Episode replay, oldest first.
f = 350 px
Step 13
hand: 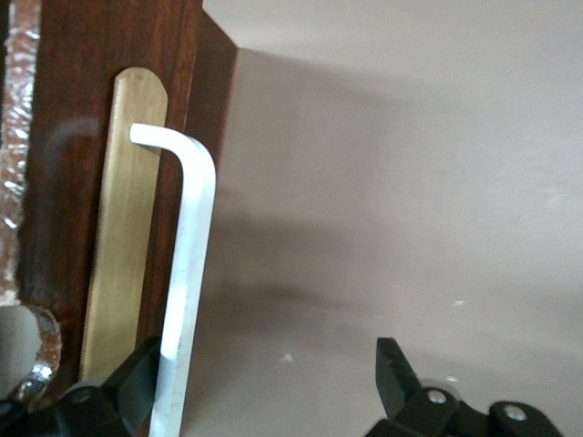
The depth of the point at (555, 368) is 0.229 metres.
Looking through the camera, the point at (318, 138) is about 0.265 metres away.
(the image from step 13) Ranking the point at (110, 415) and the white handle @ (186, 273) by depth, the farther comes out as the white handle @ (186, 273).
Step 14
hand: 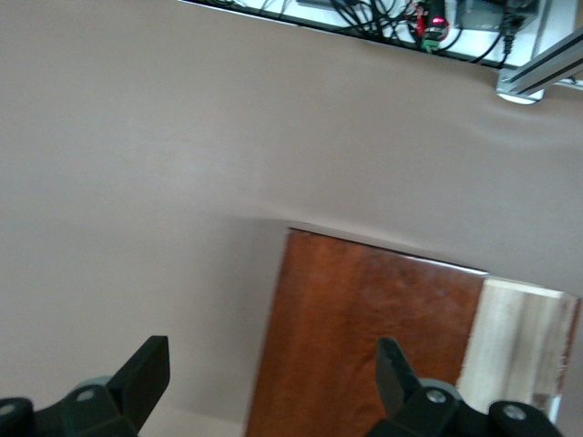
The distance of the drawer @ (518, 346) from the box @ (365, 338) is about 0.391 metres.
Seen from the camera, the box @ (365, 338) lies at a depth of 0.448 metres.
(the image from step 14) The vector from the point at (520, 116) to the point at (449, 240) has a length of 0.260 metres.
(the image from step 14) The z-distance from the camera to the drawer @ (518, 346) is 0.648 metres.
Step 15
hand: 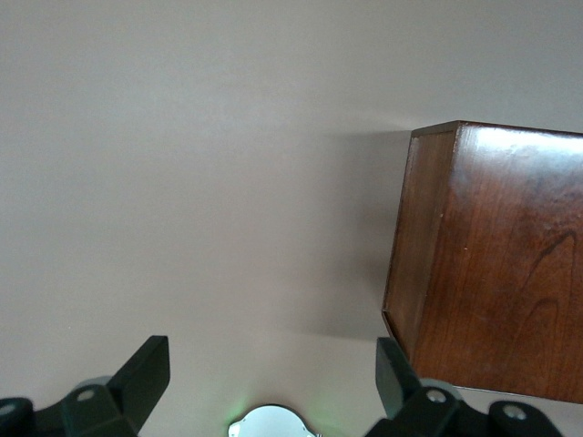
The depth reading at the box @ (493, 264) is 0.436 metres.
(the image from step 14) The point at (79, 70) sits 0.663 metres from the camera.
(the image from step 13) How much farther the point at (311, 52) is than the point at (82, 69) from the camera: 0.148 metres.
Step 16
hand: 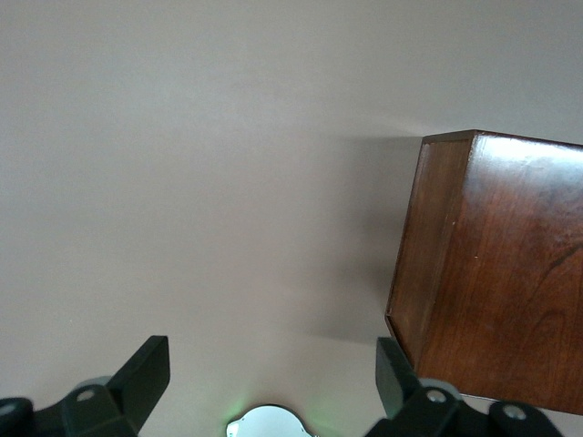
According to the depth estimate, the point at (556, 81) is 0.586 metres from the camera.
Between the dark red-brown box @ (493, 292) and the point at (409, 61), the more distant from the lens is the point at (409, 61).
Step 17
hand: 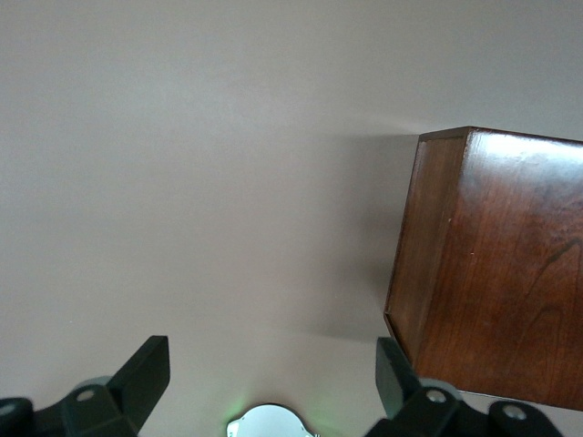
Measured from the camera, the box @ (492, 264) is 0.439 metres away.
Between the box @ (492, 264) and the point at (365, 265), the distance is 0.257 metres.
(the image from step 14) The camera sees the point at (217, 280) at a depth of 0.669 metres.
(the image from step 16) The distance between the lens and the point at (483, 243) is 0.433 metres.
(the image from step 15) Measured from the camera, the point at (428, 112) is 0.607 metres away.
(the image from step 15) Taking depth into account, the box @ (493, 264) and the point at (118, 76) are 0.672 metres apart.
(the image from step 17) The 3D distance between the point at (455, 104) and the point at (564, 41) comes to 0.192 metres.
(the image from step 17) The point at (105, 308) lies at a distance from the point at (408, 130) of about 0.684 metres.
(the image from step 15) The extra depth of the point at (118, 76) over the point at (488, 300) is 0.182 metres.
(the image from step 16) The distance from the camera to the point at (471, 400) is 0.710 metres.
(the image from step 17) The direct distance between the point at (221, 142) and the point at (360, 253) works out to 0.329 metres.
